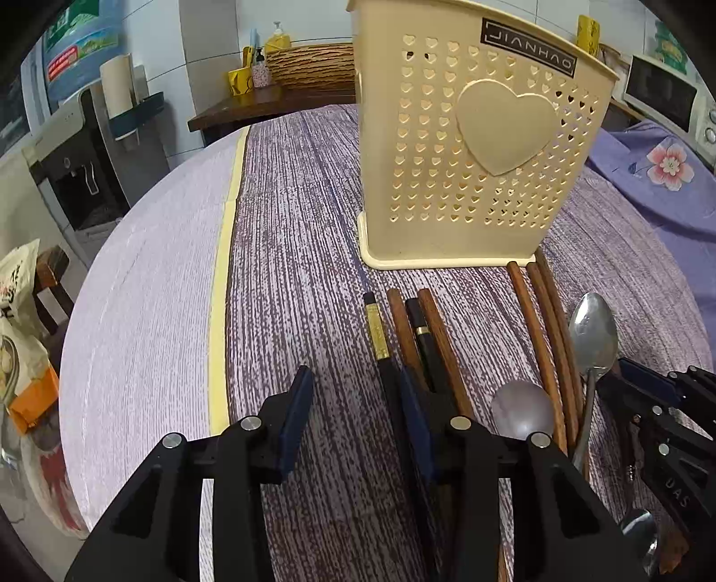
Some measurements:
Measured from the camera, the farther of the cream holder at (469, 147) and the point at (164, 220) is the point at (164, 220).
Depth comparison of the point at (368, 196) and the counter at (290, 268): the farther is the counter at (290, 268).
The camera sees the point at (389, 275) at a depth of 17 cm.
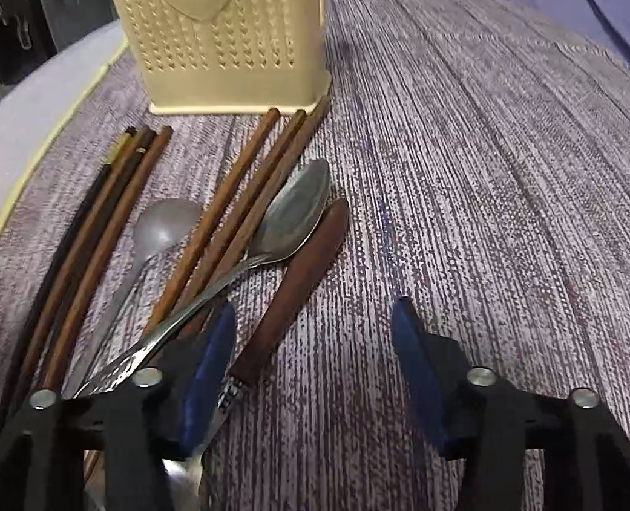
Measured from the camera, the farther of the point at (109, 217) and the wooden-handled utensil at (307, 260) is the point at (109, 217).
The camera sees the shiny spoon at (295, 212) at a depth of 16 cm.
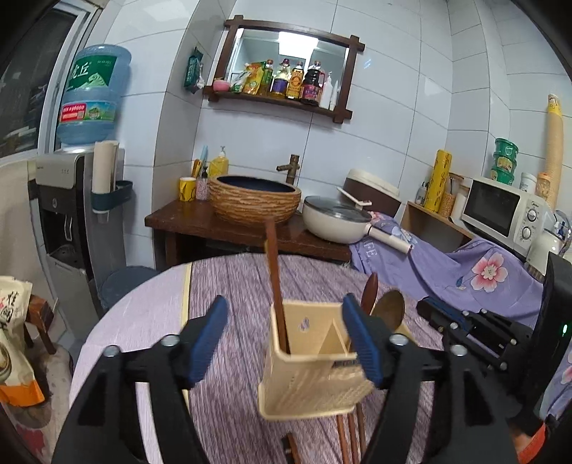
Measured from the camera, the farther of the brown wooden chopstick at (275, 282) and the cream utensil caddy at (315, 361) is the brown wooden chopstick.
The camera sees the lidded pan at (336, 221) at a depth of 76 cm.
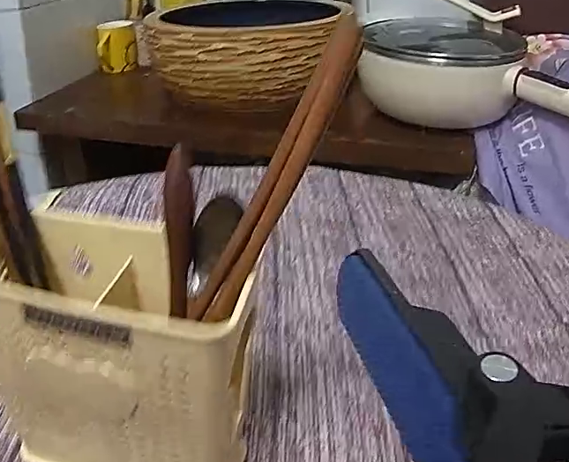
Measured from the camera, the farther of the point at (428, 90) and the point at (108, 416) is the point at (428, 90).
The camera sees the point at (26, 70) at a depth of 92 cm.
